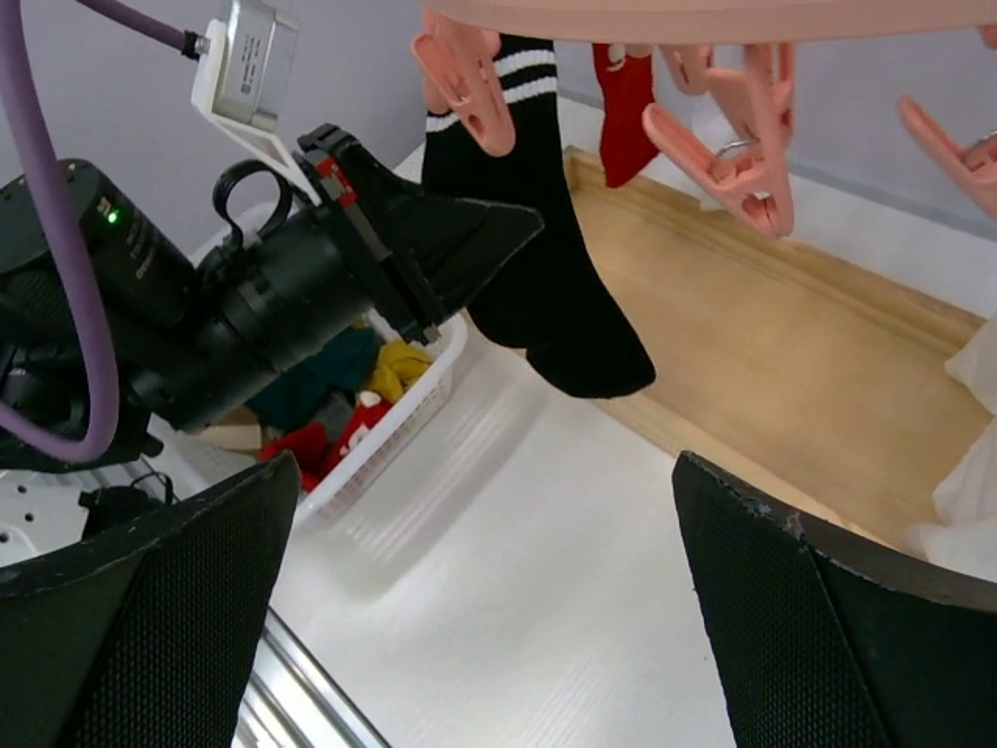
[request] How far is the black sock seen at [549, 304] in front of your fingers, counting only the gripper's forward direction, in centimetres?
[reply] around 18.2 cm
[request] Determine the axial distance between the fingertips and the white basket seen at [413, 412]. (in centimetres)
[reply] around 25.6 cm
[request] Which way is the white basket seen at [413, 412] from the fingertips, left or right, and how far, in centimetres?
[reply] left by 7.3 cm
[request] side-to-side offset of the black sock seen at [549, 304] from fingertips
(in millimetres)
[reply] right by 34 mm
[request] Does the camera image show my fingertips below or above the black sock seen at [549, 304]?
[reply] below
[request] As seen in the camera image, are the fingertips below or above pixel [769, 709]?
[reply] above
